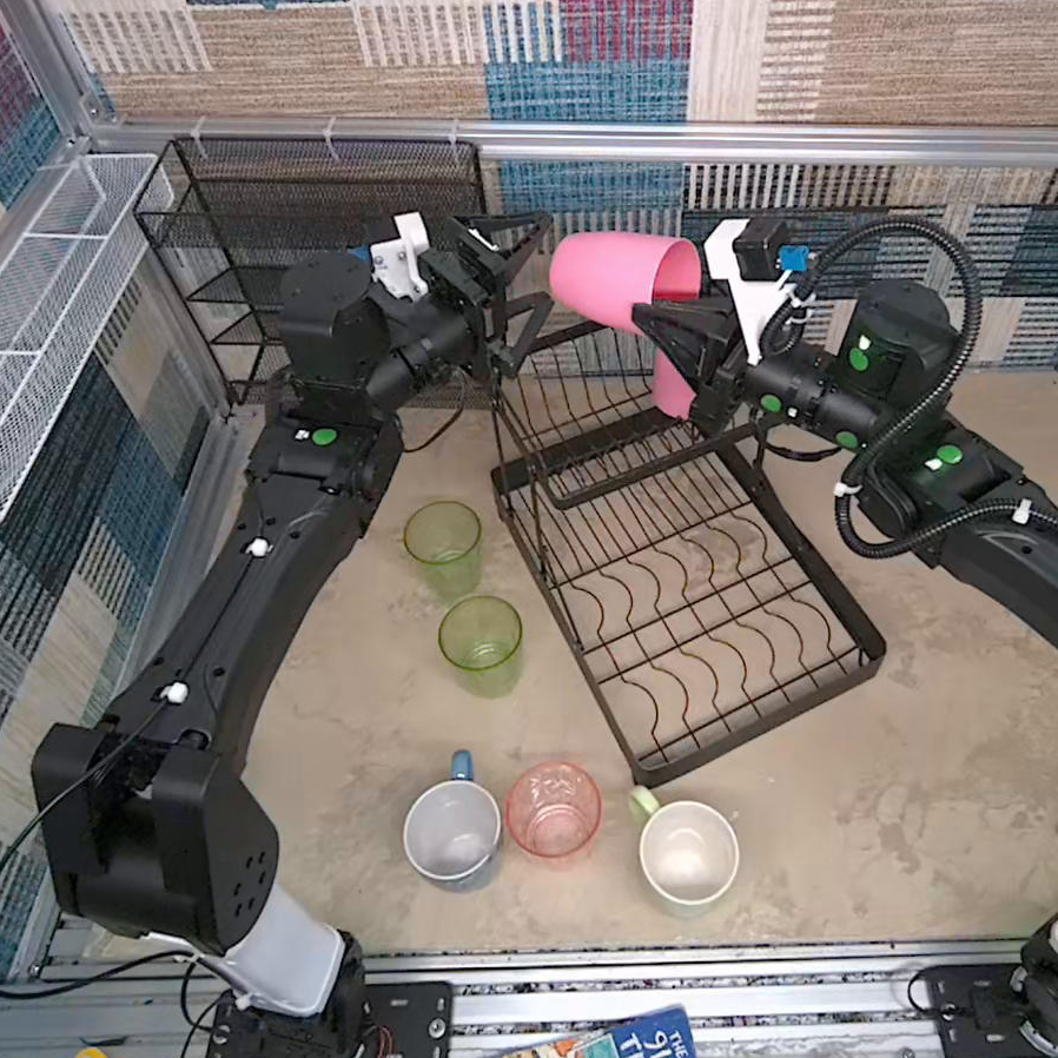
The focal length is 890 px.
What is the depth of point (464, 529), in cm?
98.5
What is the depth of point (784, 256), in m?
0.56
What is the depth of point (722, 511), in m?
1.07
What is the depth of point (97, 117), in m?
0.93
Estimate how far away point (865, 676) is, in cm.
94.0
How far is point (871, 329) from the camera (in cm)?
53.6
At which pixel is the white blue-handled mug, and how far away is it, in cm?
(451, 827), 82.9 cm
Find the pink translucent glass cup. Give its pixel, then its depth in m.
(554, 807), 0.862 m
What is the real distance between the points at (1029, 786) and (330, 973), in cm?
66.1
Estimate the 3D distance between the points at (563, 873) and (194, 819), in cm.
47.9
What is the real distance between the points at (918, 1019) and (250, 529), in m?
0.69
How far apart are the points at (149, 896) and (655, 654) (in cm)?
57.8
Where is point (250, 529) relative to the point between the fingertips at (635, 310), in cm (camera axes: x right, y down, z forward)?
-23.2, 15.5, -14.0
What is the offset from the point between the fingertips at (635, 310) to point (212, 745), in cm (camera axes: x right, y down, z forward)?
-21.5, 25.6, -22.8
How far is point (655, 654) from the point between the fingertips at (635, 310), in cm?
42.9
